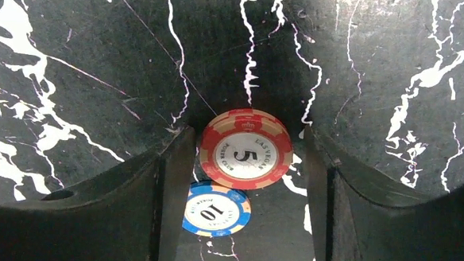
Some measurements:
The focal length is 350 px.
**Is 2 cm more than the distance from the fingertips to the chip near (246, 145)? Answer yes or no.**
yes

